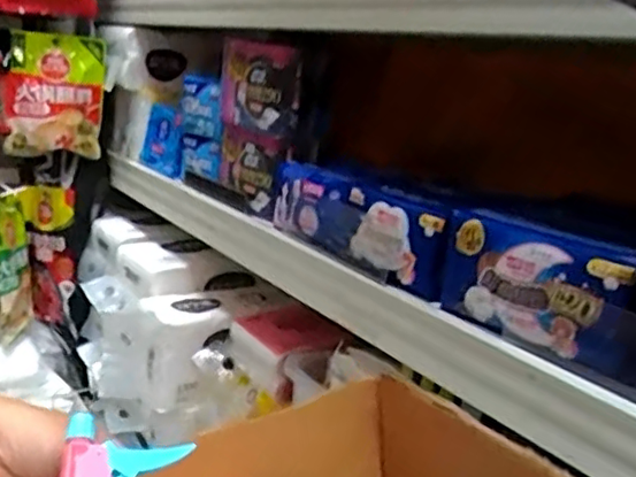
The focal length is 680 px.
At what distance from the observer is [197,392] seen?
98.7 cm

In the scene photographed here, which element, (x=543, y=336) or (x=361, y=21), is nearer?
(x=543, y=336)

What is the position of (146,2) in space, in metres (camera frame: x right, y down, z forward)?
(-0.304, -0.418, 1.190)

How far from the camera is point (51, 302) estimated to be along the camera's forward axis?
1239 millimetres

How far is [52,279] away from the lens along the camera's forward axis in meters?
1.223

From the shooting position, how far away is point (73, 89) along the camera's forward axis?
112.8 cm

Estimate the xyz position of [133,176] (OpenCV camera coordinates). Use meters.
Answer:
(-0.332, -0.112, 1.215)

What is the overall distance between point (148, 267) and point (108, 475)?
0.777 meters

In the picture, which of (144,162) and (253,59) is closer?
(253,59)

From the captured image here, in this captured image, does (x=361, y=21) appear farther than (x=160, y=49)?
No

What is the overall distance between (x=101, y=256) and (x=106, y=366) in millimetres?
289

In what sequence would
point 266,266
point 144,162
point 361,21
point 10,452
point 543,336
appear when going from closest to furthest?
point 10,452 < point 543,336 < point 361,21 < point 266,266 < point 144,162

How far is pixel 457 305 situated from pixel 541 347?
0.290ft

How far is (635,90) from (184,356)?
2.269 ft

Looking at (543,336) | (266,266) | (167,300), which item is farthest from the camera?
(167,300)

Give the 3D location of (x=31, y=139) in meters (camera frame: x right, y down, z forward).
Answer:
(-0.484, -0.167, 1.129)

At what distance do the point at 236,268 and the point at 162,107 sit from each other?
0.311 m

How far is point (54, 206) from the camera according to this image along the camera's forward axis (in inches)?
48.17

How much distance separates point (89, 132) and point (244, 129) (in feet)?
1.410

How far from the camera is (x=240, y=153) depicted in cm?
93.1

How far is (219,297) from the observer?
3.551 feet

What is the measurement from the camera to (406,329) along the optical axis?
64.7 cm

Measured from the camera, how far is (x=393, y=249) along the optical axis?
68.1 centimetres
